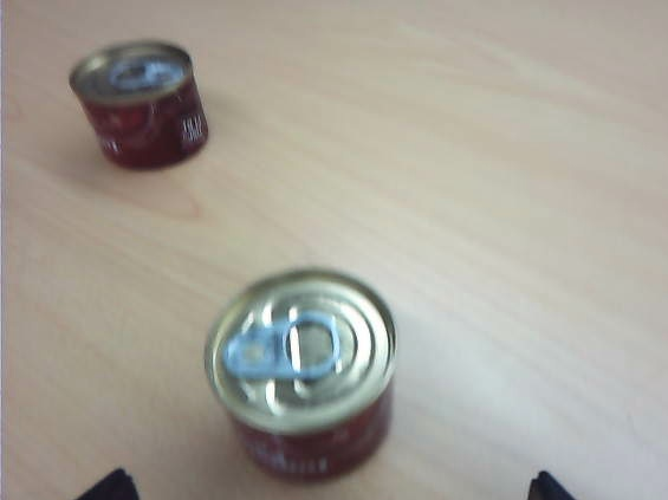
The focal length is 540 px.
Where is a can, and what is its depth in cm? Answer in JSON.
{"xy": [135, 88], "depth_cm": 24.3}
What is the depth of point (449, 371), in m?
0.193
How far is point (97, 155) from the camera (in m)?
0.271
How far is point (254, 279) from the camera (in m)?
0.219
